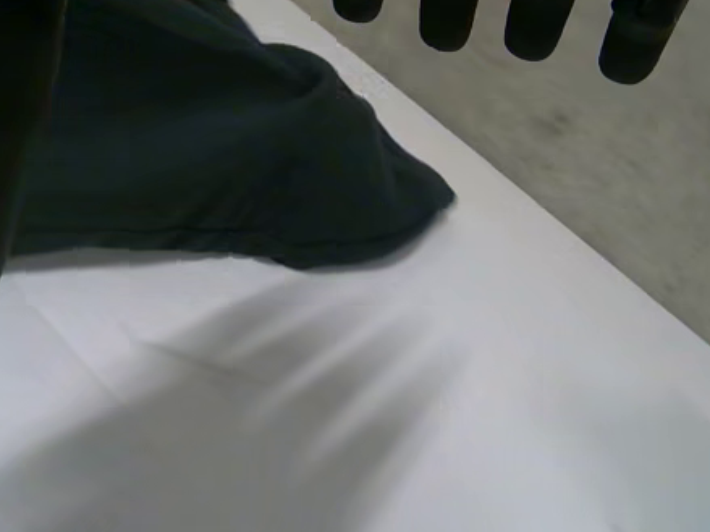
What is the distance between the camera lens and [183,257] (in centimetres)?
26.5

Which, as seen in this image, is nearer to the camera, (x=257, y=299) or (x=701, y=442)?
(x=257, y=299)

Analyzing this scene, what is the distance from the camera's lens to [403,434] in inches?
10.31

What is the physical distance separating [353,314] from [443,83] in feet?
1.417

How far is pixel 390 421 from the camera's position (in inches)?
10.36

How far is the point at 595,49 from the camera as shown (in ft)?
1.905

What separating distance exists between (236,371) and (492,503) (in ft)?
0.388

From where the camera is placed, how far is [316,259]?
31.0 cm

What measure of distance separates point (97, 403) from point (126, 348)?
2.5cm

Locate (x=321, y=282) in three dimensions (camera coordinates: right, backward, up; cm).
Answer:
(-1.6, -30.1, -0.8)

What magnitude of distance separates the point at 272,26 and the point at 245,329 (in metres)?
0.484

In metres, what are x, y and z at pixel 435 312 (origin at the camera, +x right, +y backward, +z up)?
(0.043, -0.341, -0.025)

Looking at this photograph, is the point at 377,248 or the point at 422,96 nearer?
the point at 377,248

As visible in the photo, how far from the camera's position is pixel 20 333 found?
20.0 centimetres

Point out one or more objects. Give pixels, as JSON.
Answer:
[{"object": "shorts", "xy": [191, 149]}]

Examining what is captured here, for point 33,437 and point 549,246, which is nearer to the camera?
point 33,437

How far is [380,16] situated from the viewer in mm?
681

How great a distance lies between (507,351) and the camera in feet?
1.161
